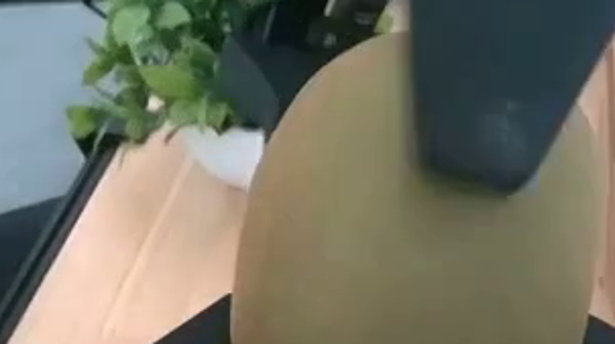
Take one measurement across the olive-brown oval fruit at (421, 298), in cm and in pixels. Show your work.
Actual size ≈ 4.3 cm
Endpoints: (238, 262), (584, 331)
Size in the image = sqrt((584 - 238)^2 + (331 - 262)^2) = 353 px
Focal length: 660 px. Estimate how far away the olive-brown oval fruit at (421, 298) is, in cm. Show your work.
Distance = focal length * actual size / size in the image = 660 * 4.3 / 353 = 8.0 cm
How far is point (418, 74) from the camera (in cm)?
6.7
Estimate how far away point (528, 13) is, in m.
0.069
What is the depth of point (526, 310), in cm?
7.5
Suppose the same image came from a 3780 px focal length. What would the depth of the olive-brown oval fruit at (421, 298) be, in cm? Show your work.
Distance = focal length * actual size / size in the image = 3780 * 4.3 / 353 = 46.0 cm
